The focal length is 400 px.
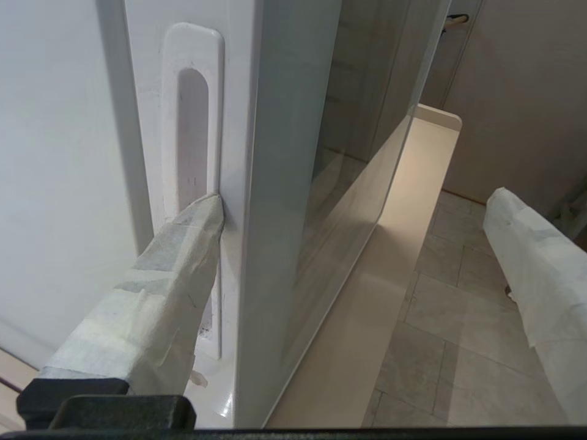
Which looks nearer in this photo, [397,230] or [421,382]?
[397,230]

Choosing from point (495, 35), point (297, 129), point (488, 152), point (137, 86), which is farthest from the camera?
point (488, 152)

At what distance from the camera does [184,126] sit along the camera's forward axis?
0.425 ft

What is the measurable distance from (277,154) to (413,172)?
60.4 centimetres

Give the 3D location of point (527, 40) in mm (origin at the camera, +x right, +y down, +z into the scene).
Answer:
(965, -741, 1582)

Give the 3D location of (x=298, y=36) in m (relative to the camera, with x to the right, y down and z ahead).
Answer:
(0.002, -0.058, 0.127)

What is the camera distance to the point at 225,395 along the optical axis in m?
0.199

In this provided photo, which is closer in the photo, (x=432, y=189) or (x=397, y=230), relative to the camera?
(x=397, y=230)

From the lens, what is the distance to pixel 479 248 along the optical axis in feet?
6.043

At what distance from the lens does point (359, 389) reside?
36.3cm

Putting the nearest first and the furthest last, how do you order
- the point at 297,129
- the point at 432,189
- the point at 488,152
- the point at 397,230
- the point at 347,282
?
1. the point at 297,129
2. the point at 347,282
3. the point at 397,230
4. the point at 432,189
5. the point at 488,152

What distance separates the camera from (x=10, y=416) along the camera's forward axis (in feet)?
0.934

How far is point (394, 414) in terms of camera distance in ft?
3.926

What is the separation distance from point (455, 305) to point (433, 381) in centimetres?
36.8

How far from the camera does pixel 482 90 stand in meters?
1.760

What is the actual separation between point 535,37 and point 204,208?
1.905m

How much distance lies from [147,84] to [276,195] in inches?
2.25

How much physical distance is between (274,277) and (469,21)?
1.880 m

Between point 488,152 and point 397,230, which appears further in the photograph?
point 488,152

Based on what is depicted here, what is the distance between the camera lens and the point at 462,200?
211.1cm

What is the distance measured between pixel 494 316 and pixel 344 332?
139.7 cm

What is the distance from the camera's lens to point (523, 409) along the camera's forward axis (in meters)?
1.272

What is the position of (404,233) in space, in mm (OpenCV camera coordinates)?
(158, 19, 558)
